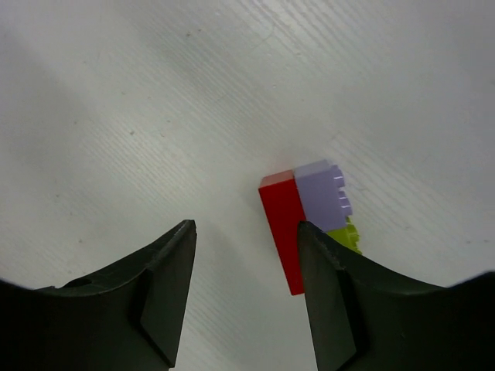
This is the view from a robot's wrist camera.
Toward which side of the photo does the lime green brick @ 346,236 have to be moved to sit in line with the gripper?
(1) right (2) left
(2)
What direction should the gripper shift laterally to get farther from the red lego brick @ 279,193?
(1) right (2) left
(2)
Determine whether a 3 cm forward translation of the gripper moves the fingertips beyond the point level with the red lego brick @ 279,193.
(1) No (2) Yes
(2)
